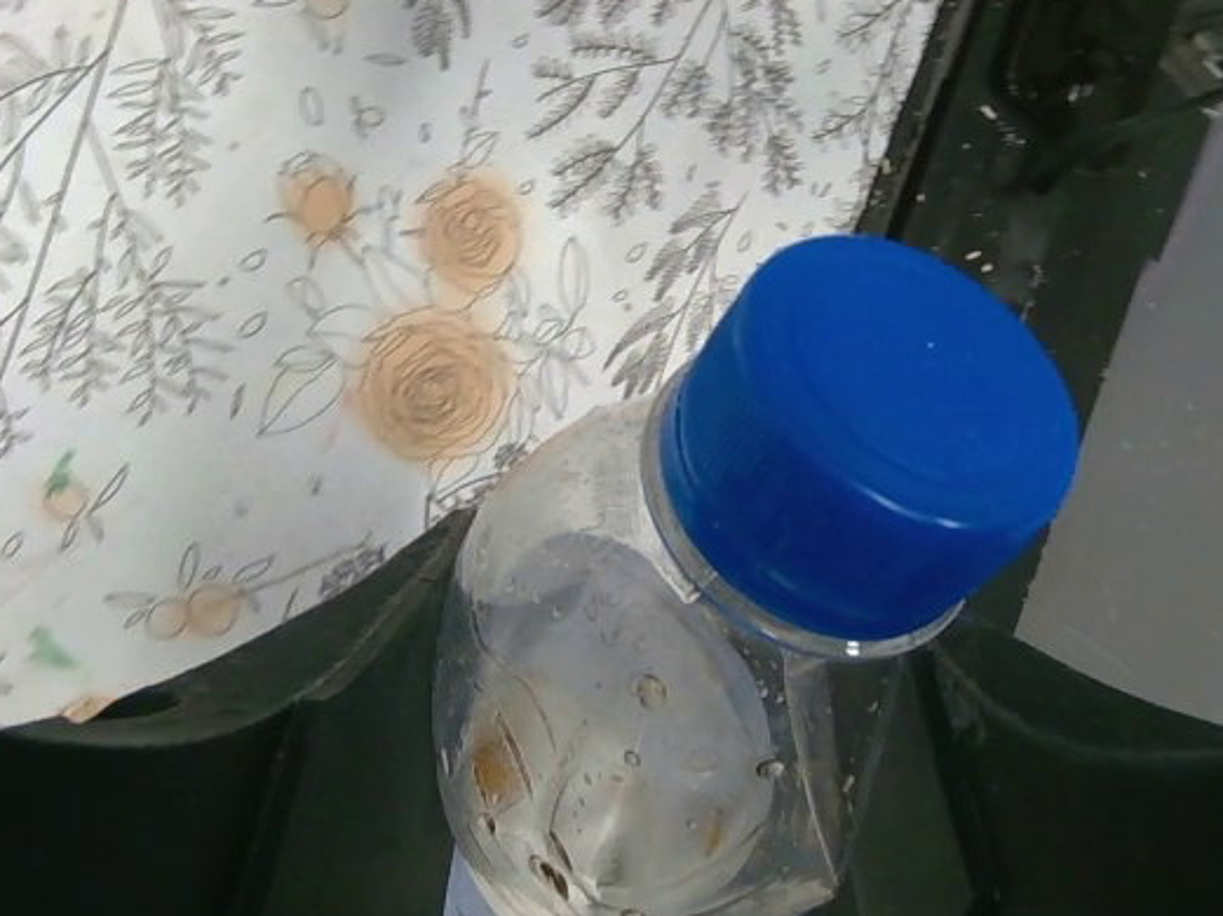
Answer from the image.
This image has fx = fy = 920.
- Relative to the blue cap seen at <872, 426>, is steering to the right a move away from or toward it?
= toward
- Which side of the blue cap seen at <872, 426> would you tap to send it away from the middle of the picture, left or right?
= left
